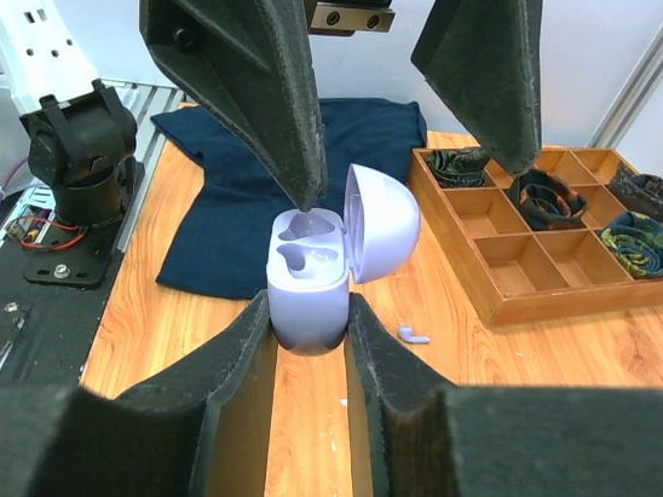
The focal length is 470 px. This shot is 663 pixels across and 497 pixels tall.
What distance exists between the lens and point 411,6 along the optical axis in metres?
0.664

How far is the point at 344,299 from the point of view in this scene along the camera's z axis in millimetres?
114

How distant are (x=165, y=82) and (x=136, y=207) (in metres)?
0.288

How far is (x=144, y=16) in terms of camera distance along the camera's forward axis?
0.141 meters

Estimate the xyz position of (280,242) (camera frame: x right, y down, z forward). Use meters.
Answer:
(-0.013, -0.002, 0.119)

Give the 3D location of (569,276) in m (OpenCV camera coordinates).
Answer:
(0.290, 0.034, 0.570)

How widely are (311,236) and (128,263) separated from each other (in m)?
0.413

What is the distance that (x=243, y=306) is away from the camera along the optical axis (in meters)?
0.469

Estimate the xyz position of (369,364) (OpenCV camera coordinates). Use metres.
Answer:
(0.007, 0.022, 0.089)

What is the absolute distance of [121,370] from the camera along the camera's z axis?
40.2 cm

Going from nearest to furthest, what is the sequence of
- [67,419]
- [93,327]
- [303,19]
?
1. [67,419]
2. [303,19]
3. [93,327]

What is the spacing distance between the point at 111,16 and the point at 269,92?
673 millimetres

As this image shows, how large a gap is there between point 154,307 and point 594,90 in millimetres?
756

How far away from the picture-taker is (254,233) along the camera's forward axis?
52.9 cm

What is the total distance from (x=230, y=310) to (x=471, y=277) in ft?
0.851

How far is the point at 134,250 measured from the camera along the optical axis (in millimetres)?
496

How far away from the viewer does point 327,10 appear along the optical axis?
17.5 centimetres

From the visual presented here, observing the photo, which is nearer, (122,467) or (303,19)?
(122,467)

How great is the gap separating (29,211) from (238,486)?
21.10 inches

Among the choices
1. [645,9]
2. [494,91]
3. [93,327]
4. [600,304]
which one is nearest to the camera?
[494,91]

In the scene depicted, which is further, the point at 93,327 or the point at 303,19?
the point at 93,327

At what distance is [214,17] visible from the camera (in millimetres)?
129

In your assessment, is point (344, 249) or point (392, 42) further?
point (392, 42)
